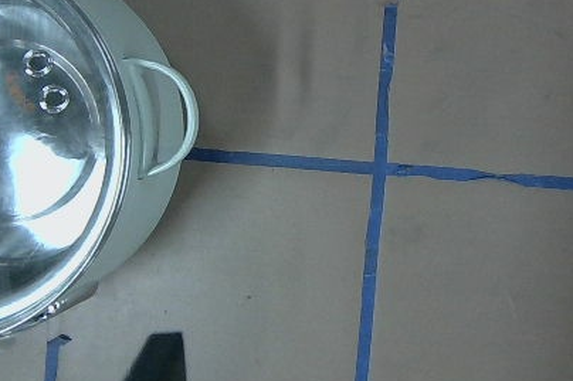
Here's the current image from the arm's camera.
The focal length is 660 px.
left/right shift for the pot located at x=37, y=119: left: 8.9 inches
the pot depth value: 18.8 inches
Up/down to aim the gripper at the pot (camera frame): up
